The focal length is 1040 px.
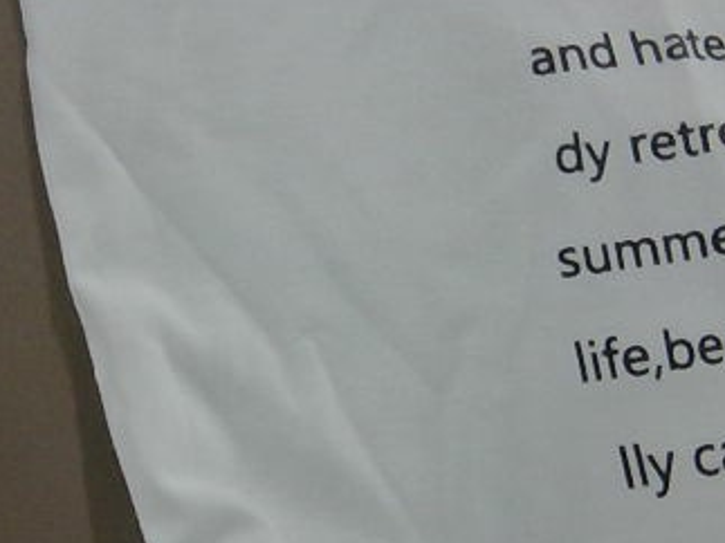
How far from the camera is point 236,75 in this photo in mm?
223

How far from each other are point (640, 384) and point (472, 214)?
0.050 m

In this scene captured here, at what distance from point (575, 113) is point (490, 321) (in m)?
0.052

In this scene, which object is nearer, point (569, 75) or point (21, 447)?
point (21, 447)

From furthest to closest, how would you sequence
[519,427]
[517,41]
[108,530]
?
[517,41]
[519,427]
[108,530]

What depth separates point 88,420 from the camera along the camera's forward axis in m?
0.200

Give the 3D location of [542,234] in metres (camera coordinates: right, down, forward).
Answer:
(0.038, -0.008, 0.228)

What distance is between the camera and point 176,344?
0.675 feet

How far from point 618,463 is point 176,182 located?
108 mm

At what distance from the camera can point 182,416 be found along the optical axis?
0.202 m

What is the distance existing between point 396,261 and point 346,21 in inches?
2.17

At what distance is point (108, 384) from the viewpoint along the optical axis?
0.663ft

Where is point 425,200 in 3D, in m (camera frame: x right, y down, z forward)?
(0.013, -0.015, 0.225)

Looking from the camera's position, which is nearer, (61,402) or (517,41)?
(61,402)

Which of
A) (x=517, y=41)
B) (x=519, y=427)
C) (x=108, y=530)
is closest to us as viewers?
(x=108, y=530)

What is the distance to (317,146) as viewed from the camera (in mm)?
223

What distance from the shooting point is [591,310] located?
0.743 feet

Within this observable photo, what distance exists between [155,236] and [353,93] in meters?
0.054

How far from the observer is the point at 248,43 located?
0.739 ft

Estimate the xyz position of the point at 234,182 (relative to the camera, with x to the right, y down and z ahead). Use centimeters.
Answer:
(-2.7, -1.9, 21.7)

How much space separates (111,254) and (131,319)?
1.4 cm

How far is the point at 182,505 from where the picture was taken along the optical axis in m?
0.198
